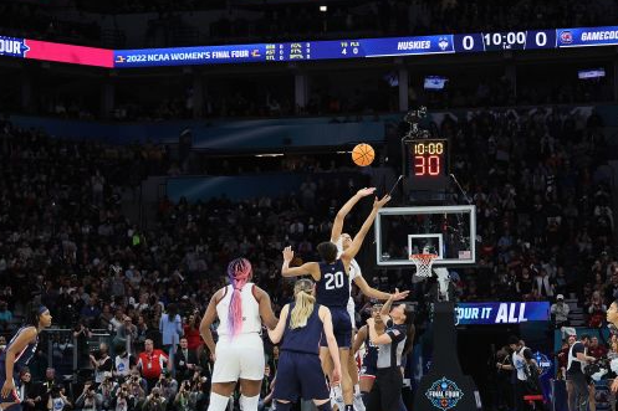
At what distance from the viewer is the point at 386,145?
42628 mm

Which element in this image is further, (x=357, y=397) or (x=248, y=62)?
(x=248, y=62)

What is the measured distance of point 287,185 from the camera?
4332cm

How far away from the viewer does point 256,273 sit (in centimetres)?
3562

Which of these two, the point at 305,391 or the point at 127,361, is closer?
the point at 305,391

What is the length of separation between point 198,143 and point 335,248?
31.9 meters

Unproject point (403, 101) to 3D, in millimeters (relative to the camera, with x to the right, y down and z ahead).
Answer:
(3634, -4016, 46229)

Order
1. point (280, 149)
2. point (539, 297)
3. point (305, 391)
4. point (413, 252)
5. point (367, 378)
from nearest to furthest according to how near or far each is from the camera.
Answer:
point (305, 391)
point (367, 378)
point (413, 252)
point (539, 297)
point (280, 149)

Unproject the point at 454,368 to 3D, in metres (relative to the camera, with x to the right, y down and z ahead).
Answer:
(2.92, 3.27, 24.07)

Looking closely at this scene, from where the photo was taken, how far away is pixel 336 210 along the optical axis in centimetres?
3957

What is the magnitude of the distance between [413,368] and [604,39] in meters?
20.6

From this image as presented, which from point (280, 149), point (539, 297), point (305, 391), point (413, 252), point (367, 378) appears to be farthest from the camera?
point (280, 149)

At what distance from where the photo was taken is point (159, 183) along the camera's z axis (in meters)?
43.8

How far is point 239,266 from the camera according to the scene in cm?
1286

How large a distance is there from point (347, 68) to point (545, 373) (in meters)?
23.6

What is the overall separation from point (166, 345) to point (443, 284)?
8.17m

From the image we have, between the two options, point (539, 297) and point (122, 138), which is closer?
point (539, 297)

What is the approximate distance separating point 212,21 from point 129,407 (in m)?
24.0

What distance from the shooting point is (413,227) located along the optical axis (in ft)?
96.7

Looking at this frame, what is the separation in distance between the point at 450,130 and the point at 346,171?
3915mm

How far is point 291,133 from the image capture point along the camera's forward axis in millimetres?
45356

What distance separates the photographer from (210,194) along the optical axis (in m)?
43.3

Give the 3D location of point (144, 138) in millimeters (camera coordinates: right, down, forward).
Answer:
(-6412, -2623, 46832)
